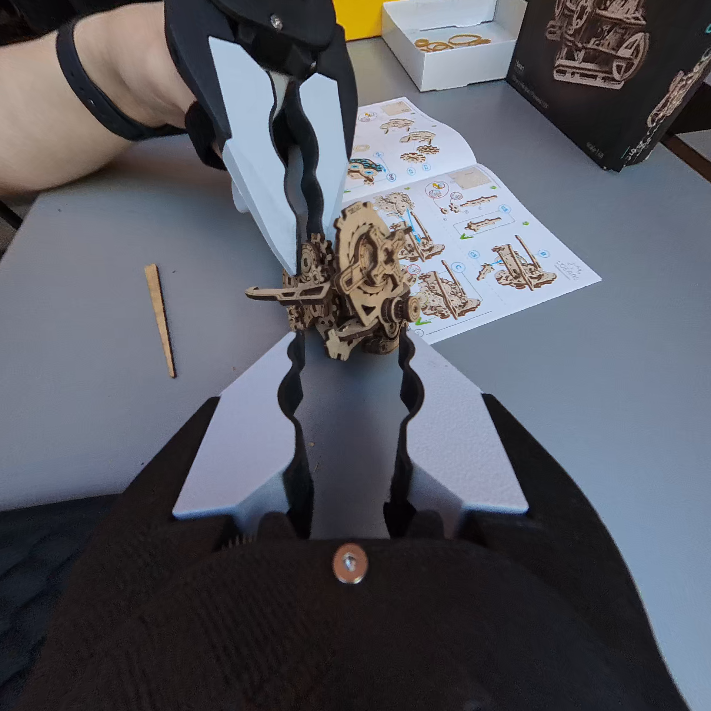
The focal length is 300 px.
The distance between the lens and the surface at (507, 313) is 0.193 m.
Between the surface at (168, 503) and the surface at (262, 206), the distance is 0.132 m.
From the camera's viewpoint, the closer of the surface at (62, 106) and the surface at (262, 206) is the surface at (262, 206).
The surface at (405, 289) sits 0.150 m from the camera.
